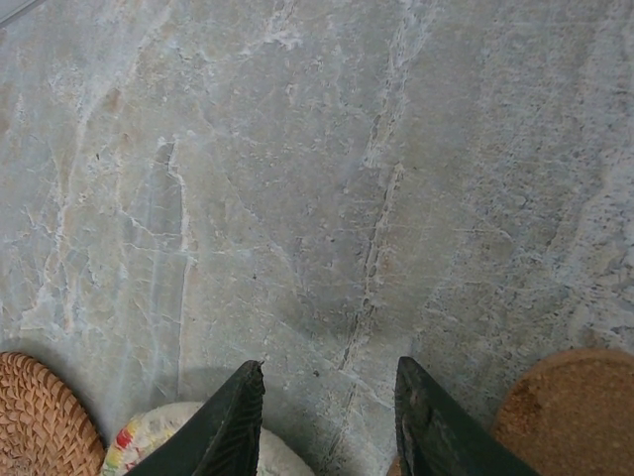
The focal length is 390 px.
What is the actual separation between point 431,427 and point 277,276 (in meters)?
0.059

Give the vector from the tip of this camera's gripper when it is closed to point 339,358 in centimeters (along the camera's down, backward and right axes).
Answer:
(-0.3, -0.9, 0.3)

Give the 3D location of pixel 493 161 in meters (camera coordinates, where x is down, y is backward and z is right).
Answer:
(-0.017, -0.085, 0.038)

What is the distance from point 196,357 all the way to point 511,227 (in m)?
0.101

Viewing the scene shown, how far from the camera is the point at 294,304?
109 millimetres

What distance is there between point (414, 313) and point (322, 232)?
0.031 meters

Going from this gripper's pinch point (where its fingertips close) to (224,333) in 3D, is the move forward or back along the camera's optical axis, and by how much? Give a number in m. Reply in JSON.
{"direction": "forward", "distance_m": 0.025}

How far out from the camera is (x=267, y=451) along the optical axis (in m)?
0.104

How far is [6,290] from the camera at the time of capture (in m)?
0.172

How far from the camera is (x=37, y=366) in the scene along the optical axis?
157 mm

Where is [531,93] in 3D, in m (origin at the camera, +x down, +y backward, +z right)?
(-0.031, -0.081, 0.045)

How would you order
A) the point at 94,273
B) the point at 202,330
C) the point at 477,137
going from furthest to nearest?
the point at 94,273, the point at 202,330, the point at 477,137

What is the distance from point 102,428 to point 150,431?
0.039 m

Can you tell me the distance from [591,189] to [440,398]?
0.052 meters

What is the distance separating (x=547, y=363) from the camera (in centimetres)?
8.2

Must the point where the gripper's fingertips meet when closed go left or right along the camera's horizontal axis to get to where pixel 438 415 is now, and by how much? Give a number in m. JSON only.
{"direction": "right", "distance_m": 0.018}

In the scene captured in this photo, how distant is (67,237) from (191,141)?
72mm

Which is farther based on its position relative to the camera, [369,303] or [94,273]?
[94,273]

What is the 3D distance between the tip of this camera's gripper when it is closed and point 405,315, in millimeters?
25

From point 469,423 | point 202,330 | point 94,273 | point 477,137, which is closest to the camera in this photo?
point 469,423

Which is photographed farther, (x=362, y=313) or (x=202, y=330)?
(x=202, y=330)

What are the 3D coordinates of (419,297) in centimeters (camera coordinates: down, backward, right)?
(1.4, -9.4, 2.4)

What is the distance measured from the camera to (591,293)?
79 millimetres

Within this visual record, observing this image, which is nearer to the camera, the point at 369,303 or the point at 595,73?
the point at 595,73

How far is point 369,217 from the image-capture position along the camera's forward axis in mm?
98

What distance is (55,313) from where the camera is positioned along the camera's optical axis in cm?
15.7

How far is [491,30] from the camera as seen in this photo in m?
0.084
